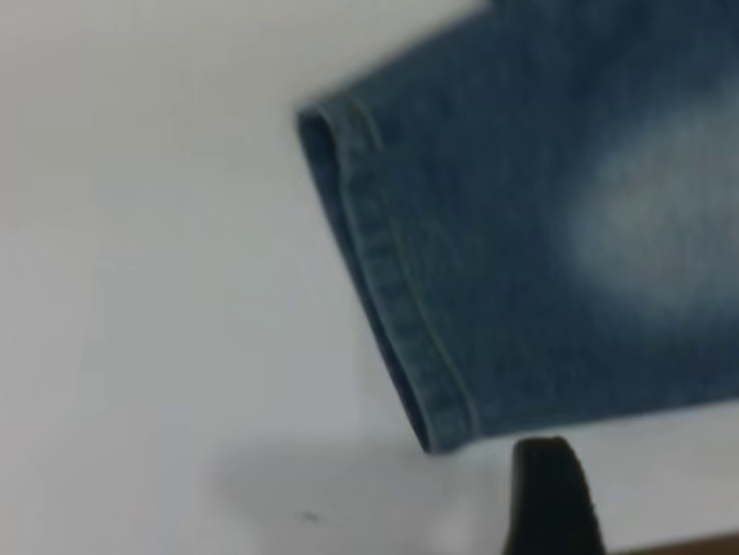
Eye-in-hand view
Quick one: depth of the surface at (275, 282), in mm? Digits only.
392
how far away is the surface at (433, 58) from the camera in this shot
I need it in mm. Digits only.
397
Quick one: depth of the surface at (664, 414), in mm? Digits only.
378
Between the surface at (364, 250) and the surface at (322, 74), how far is it, in mm? Digits only.
84
Could you tell me how far apart the surface at (664, 414) and the surface at (524, 151) really are, in mm? Digits only.
119
depth of the surface at (322, 74)
I need it in mm. Digits only.
413
What is the Euclidean distance between the surface at (444, 400) and the surface at (275, 282), in mm? Digits only.
85
